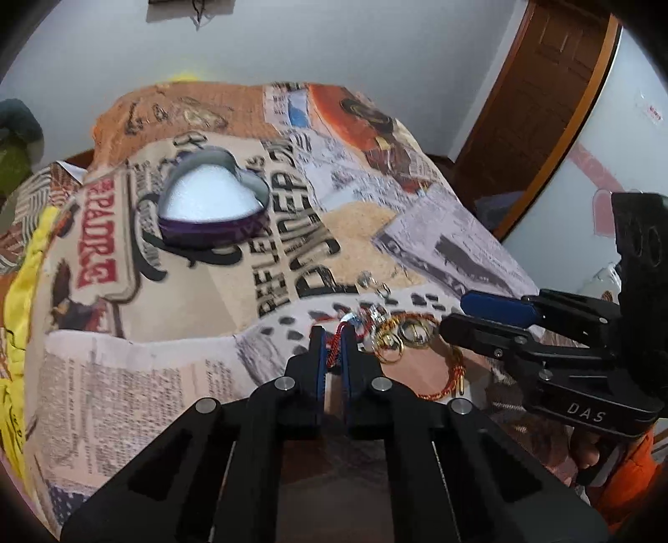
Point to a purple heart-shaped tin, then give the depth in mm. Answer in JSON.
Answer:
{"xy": [213, 205], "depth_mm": 197}

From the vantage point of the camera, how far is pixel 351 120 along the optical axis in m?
0.567

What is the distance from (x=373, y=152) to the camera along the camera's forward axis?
0.540 m

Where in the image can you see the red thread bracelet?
(333, 348)

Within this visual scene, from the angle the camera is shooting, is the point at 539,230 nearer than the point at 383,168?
No

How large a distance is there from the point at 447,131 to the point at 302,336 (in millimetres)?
2243

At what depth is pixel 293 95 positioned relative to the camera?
22.83 inches

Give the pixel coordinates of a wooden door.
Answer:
(539,105)

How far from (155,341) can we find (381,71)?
167.7 cm

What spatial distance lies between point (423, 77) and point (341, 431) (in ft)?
6.243

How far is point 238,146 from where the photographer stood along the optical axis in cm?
30.8

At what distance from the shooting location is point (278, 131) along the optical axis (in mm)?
423

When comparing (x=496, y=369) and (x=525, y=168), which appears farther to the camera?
(x=525, y=168)

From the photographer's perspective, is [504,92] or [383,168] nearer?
[383,168]

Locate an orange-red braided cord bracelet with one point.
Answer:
(453, 376)

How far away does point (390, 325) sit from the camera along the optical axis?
158 millimetres

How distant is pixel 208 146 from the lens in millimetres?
289

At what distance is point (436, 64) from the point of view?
1211 mm

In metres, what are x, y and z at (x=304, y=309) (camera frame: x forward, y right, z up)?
(0.148, -0.018, -0.024)

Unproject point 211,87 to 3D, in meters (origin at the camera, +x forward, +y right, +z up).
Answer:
(0.481, -0.316, 0.467)

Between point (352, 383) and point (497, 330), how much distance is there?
84 mm
